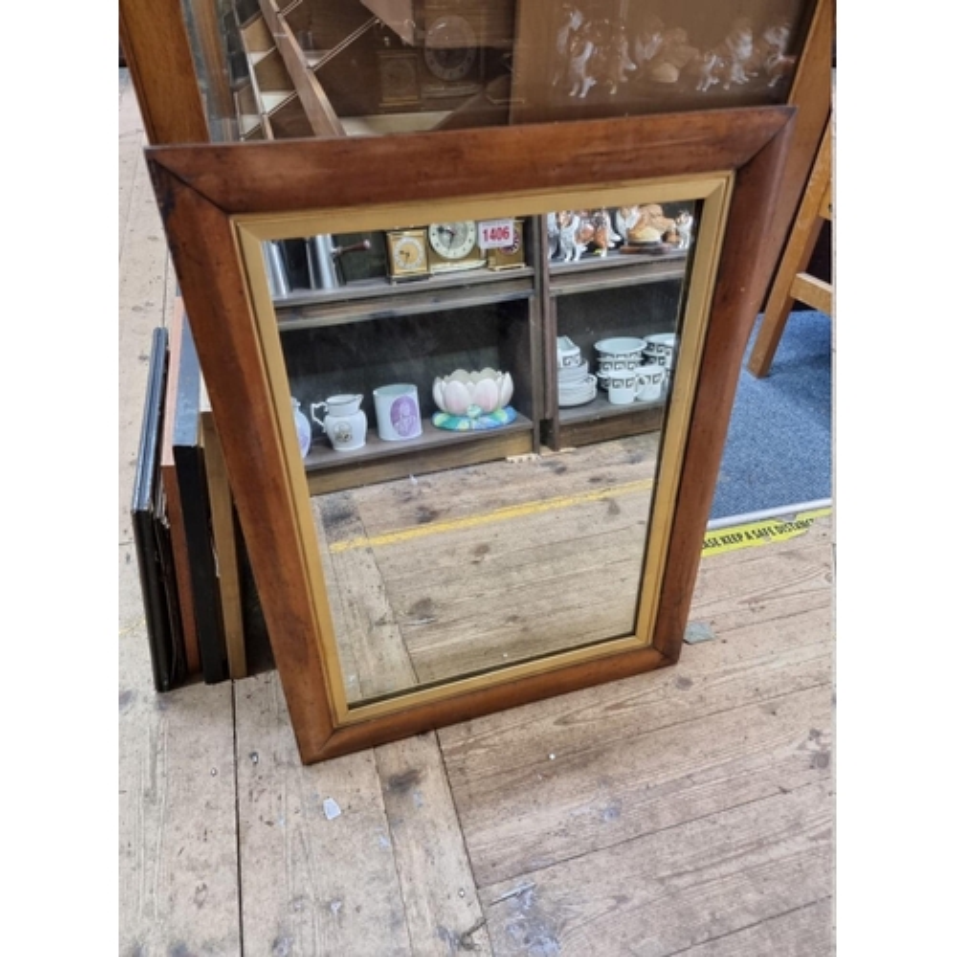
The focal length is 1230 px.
How far from the camera would you say the mirror glass at x=489, y=420 is? Tell me briefly.
The depth is 1.36 metres.
Give me the depth of point x=261, y=106. Tell me briefly.
Point x=261, y=106 sits about 1.03 metres away.
Which of these is closer to the viewer: point x=155, y=519 or point x=446, y=175? Tell me briefly.
Point x=446, y=175, it seems.
Quick check: how far is point x=462, y=414 from the mirror glass at x=489, y=420? Tell me briefly.
Estimated: 0.05 metres.
How far would I have to move to get from point x=261, y=106 to point x=155, y=519 in a straight line? Tell me briefly.
0.50 metres
